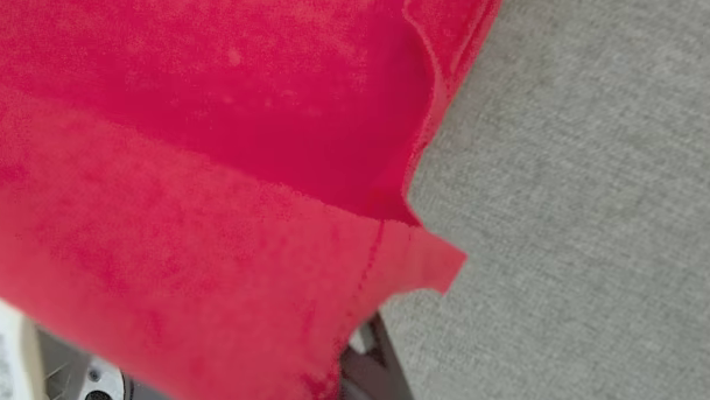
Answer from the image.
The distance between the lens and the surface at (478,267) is 14.1cm.
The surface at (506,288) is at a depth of 14.1cm.
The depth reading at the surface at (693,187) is 13.0cm.
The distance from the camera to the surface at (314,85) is 13.4cm.
